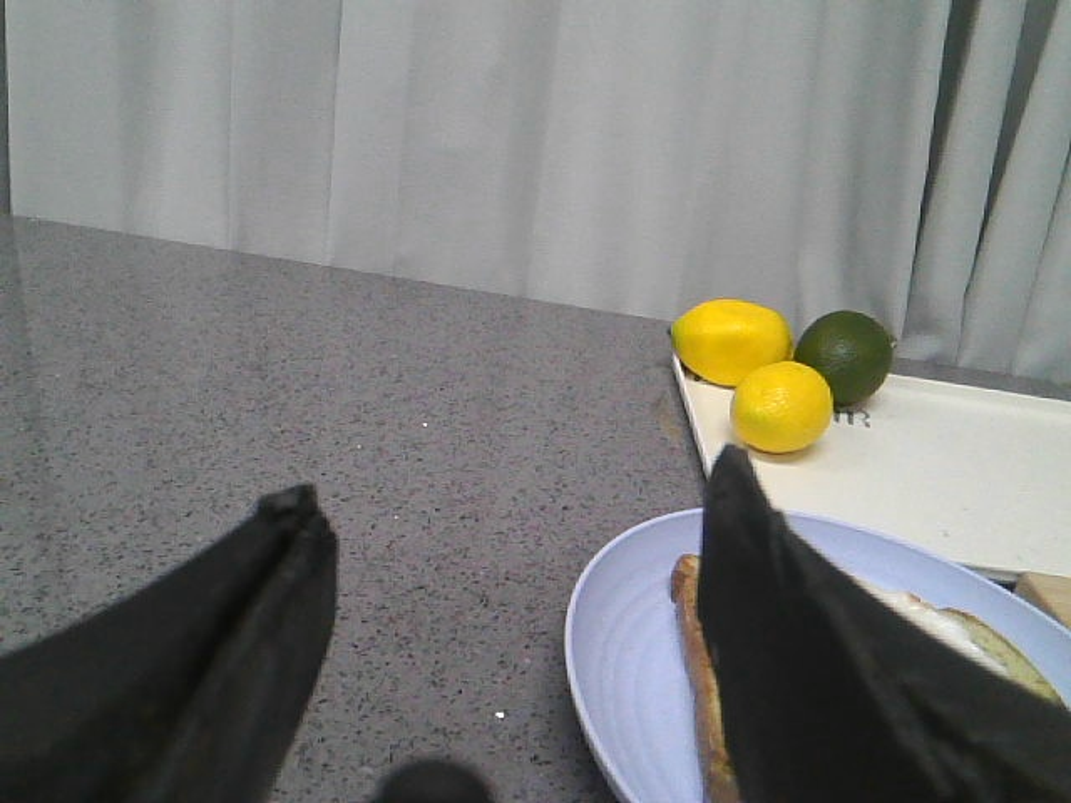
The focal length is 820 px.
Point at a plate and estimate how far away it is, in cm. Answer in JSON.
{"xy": [630, 686], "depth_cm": 31.8}
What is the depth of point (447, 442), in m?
0.483
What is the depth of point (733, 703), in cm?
10.4
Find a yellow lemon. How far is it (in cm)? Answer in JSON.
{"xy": [727, 338], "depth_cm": 59.3}
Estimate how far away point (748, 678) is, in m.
0.100
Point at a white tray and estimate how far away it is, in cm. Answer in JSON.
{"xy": [958, 469], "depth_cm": 54.2}
